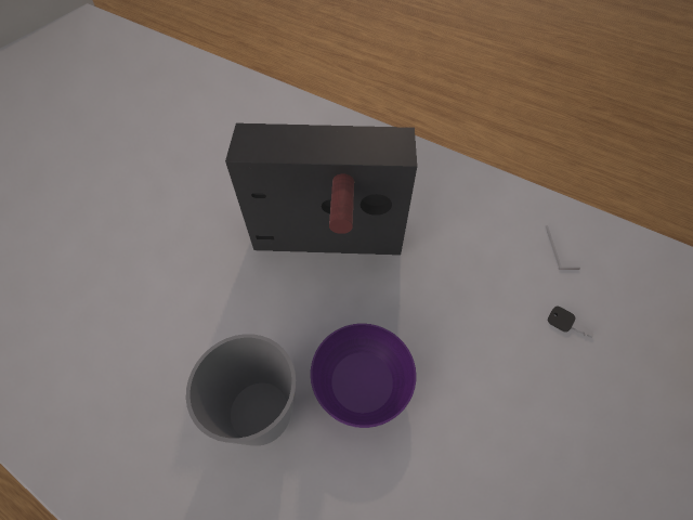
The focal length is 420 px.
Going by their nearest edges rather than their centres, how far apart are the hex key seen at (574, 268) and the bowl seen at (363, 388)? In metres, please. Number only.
0.205
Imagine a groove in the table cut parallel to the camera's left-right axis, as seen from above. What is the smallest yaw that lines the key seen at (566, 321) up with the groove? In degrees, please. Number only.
36
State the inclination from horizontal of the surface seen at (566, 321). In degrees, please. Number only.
1
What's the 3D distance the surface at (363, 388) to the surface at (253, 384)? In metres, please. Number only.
0.100
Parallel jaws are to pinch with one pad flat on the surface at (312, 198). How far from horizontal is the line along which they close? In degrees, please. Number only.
0
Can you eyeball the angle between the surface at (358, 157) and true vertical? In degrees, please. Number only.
90
